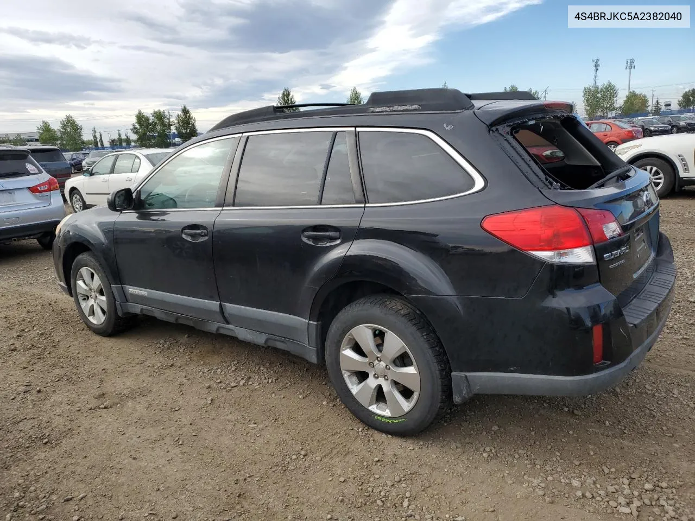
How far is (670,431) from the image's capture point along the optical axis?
2.75 meters

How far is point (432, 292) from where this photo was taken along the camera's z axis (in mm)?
2473

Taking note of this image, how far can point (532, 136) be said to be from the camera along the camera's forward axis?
301cm

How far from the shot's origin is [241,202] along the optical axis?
3330 millimetres

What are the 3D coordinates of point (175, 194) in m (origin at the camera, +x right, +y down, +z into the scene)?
(-1.27, -0.49, 3.78)

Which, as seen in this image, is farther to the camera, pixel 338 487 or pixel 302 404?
pixel 302 404

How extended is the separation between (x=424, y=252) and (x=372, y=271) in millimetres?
302

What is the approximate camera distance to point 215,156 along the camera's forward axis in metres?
3.60

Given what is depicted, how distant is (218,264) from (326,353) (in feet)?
3.24

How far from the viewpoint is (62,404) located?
3402mm

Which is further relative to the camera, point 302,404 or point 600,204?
point 302,404

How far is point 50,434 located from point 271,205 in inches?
75.0

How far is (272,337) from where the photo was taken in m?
3.28

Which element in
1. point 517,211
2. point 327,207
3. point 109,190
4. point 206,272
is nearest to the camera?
point 517,211

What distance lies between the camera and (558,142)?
3.45 m

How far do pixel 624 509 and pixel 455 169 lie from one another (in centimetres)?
171

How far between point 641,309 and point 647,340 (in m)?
0.16

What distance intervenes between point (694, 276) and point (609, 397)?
2866 mm

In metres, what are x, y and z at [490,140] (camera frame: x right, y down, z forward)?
(0.69, -0.58, 2.48)

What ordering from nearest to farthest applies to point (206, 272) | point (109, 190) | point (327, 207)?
point (327, 207) < point (206, 272) < point (109, 190)

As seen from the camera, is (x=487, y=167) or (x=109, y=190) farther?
(x=109, y=190)

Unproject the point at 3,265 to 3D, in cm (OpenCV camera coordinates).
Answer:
(-527, 8, 782)

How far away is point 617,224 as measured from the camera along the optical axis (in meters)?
2.37
